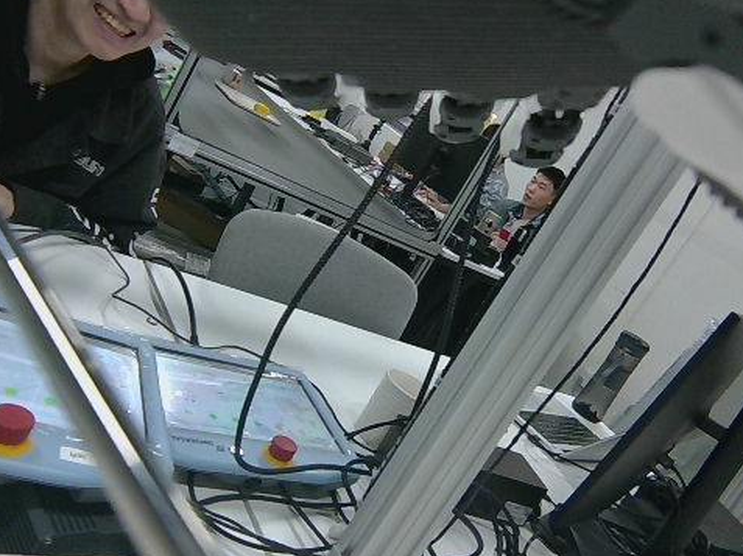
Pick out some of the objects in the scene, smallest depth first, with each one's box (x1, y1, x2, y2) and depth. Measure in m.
- white cup: [355, 369, 422, 450]; 0.973 m
- black box: [456, 447, 547, 525]; 0.978 m
- gray chair: [209, 210, 417, 338]; 1.317 m

